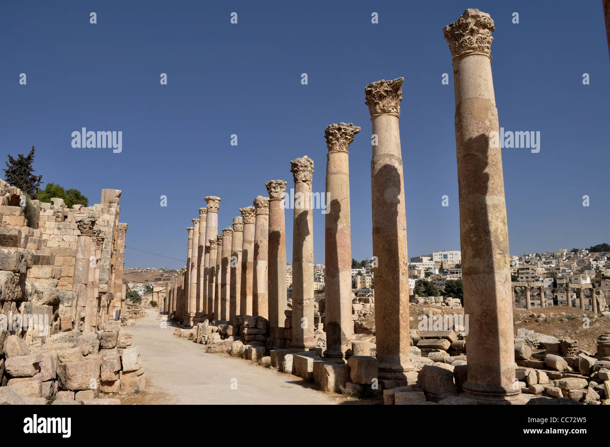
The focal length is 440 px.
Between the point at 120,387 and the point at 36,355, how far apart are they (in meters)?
3.26

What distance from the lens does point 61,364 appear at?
28.8ft

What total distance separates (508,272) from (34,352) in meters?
9.66

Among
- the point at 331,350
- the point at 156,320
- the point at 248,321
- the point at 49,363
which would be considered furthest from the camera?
the point at 156,320

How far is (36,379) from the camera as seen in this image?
7.39 metres

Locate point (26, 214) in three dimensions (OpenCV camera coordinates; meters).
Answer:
(-10.82, -0.36, 17.02)

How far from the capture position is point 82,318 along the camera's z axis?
16344mm

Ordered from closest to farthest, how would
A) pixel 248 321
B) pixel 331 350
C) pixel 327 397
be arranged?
1. pixel 327 397
2. pixel 331 350
3. pixel 248 321

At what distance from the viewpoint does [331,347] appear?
13.8m

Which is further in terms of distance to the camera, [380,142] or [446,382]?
[380,142]

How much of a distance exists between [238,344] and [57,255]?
28.1 ft

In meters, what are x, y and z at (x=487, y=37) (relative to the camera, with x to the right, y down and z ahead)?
(3.69, -3.77, 8.88)

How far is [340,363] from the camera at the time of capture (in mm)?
12430

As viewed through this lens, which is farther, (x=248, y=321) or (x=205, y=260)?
(x=205, y=260)

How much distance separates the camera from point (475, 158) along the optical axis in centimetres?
845

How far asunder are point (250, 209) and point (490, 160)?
1782 centimetres

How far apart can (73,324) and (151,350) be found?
21.0 ft

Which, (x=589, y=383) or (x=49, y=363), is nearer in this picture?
(x=49, y=363)

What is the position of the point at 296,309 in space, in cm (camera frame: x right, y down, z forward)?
(-31, 327, 1672)

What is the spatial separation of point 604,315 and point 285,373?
3322 centimetres

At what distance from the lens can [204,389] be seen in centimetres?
1148

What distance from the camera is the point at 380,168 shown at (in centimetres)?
1187

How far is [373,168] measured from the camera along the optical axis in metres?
12.1
